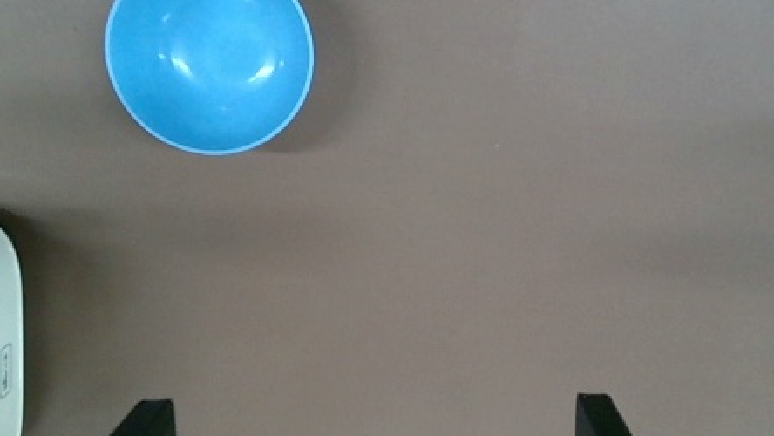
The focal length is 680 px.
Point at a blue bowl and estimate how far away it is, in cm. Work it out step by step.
Pixel: (210, 34)
Edge pixels: (105, 51), (312, 51)
Apparent size = 312 - 105 = 207 px
Real size ≈ 13.4 cm
Distance = focal length · real size / apparent size = 680 · 13.4 / 207 = 44.0 cm
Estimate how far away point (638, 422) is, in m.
0.578
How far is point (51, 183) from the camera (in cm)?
51.0
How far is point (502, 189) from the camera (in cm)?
52.8
